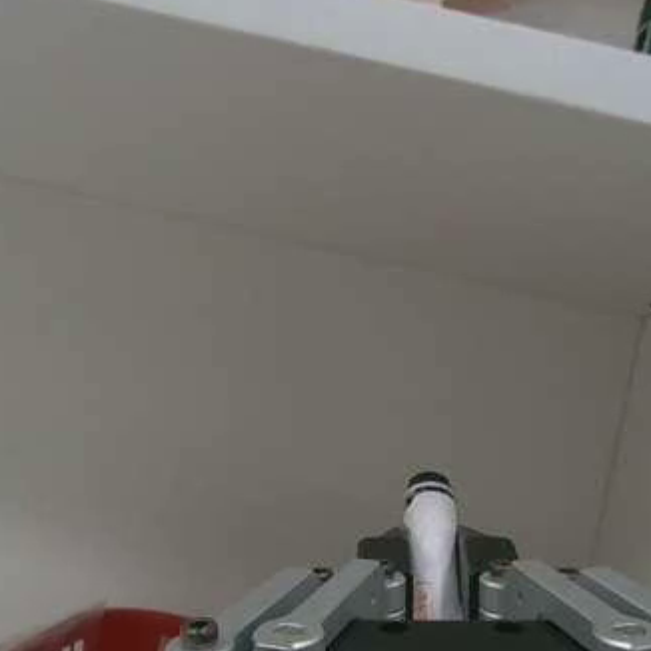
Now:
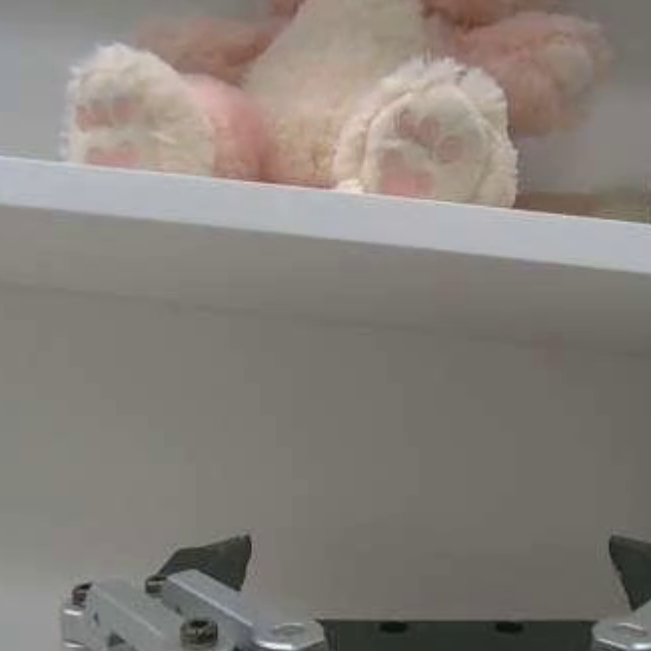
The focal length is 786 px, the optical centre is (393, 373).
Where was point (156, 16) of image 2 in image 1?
out of view
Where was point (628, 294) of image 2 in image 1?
[568, 168]
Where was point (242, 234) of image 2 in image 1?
[39, 1]
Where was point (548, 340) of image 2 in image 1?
[482, 271]
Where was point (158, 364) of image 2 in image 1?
[20, 255]
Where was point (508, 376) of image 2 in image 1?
[433, 314]
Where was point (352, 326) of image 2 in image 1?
[256, 235]
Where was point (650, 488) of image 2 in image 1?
[584, 462]
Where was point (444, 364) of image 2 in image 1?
[360, 292]
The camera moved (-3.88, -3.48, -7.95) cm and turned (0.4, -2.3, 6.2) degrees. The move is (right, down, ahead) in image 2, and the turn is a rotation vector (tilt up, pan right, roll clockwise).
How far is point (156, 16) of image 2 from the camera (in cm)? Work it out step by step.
Same point in image 1: out of view, so can't triangulate
Depth ≈ 52.9 cm
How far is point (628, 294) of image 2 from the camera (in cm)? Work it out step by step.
Same point in image 1: (568, 168)
Lens distortion: small
Corrected for the turn = (568, 168) rotated by (-0.4, 2.3, -6.2) degrees = (578, 152)
Shift in y = 152 - 294 = -142 px
Pixels from centre = 152 - 373 = -221 px
Depth = (focal length * move down - pixels from centre * move ahead) / shift = (786 * (-3.48) - (-221) * (-7.95)) / (-142) = (-2735.28 - 1756.95) / (-142) = -4492.23 / (-142) = 31.6 cm
